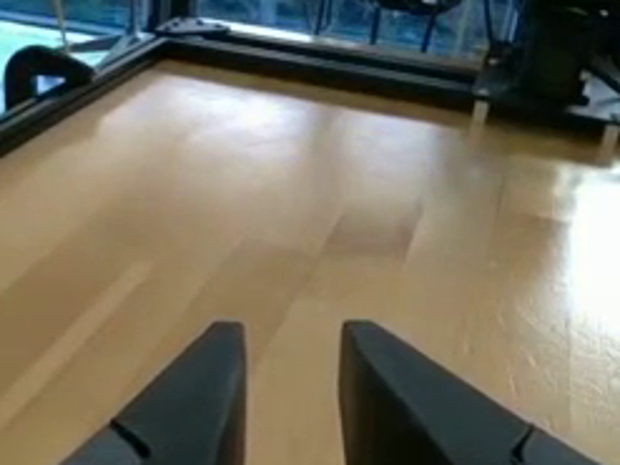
Check: the spot at pixel (292, 101) nearer than 200 centimetres to camera?
Answer:
Yes
Work out how far the spot at pixel (219, 410) is from the camera's viewpoint.
Answer:
Around 7.7 centimetres
Which would the camera see as farther away: the spot at pixel (58, 71) or the spot at pixel (204, 348)?
Answer:
The spot at pixel (58, 71)
Which is further into the scene, the spot at pixel (312, 250) or the spot at pixel (320, 383)?
Answer:
The spot at pixel (312, 250)
For this image, determine the depth of the spot at pixel (81, 184).
Answer:
Around 53.6 centimetres
